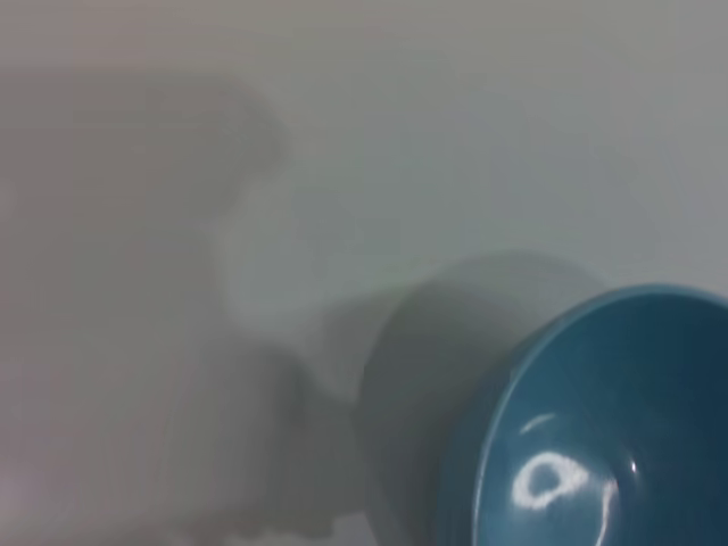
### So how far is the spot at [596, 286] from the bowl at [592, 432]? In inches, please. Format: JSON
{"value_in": 2.4}

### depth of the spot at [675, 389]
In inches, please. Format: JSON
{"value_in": 10.0}

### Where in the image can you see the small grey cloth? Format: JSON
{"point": null}

